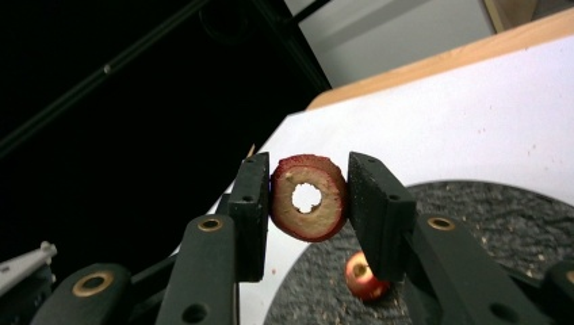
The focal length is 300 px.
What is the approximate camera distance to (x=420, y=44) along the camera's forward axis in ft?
4.53

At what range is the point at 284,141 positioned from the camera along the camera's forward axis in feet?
1.80

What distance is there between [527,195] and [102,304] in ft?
0.65

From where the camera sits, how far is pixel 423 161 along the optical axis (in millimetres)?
267

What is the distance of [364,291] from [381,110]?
0.27 metres

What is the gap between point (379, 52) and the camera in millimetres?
1510

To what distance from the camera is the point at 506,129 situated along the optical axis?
231 mm

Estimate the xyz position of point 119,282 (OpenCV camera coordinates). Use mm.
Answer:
(-32, 23, 56)

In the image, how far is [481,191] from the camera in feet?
0.60

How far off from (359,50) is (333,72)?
216 mm

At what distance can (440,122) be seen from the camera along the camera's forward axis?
11.47 inches

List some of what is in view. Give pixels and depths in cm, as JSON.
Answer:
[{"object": "plate", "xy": [475, 224], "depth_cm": 17.6}]

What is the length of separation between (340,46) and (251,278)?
5.543 feet

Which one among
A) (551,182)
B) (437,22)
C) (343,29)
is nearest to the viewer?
(551,182)

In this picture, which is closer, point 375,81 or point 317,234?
point 317,234

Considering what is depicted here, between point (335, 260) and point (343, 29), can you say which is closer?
point (335, 260)

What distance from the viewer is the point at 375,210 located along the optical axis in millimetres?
81

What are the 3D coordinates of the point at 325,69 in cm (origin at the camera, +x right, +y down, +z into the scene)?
(23.3, -55.0, 175.1)
